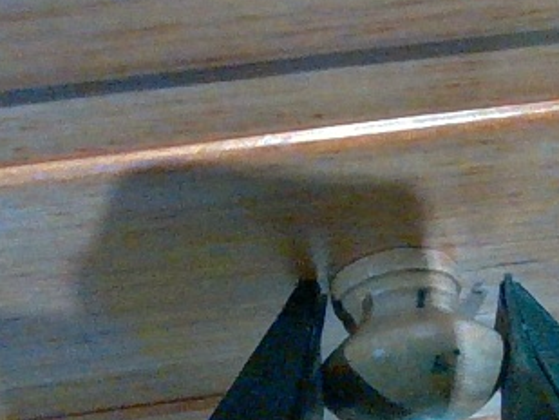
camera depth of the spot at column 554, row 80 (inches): 2.8
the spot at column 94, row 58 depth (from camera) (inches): 2.6
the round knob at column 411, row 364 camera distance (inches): 3.4
